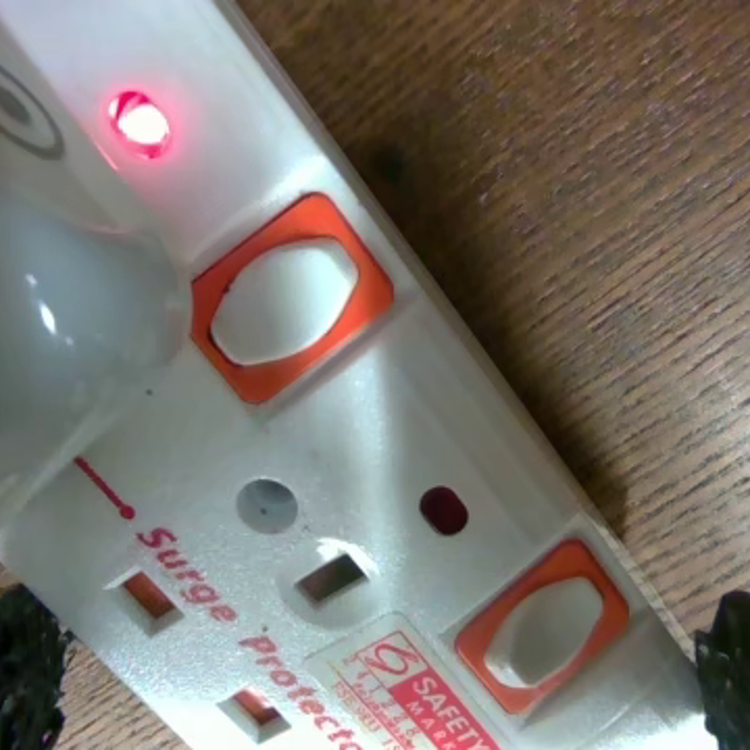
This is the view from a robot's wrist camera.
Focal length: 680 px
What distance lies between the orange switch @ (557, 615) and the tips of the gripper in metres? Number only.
0.024
